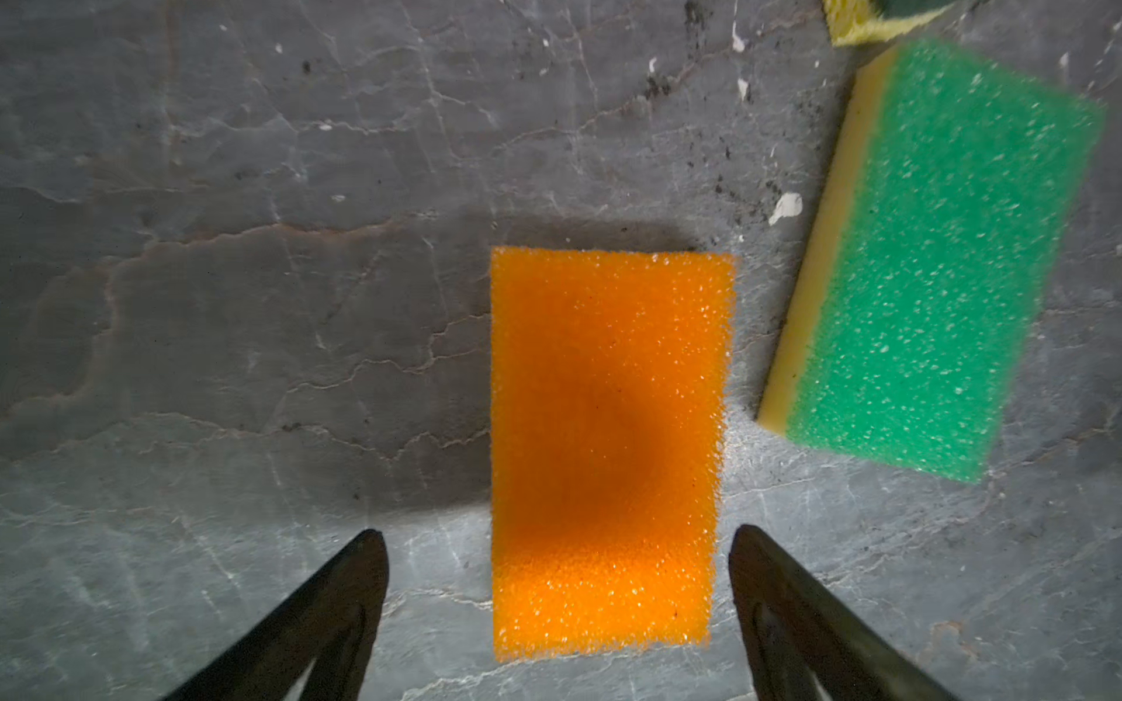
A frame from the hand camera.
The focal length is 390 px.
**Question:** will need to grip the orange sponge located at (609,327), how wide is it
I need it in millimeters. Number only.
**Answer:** 69

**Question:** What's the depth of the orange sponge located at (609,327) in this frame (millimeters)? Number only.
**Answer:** 111

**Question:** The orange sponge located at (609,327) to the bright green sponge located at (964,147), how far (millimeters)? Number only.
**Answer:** 117

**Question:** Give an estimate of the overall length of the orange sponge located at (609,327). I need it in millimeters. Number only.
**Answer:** 114

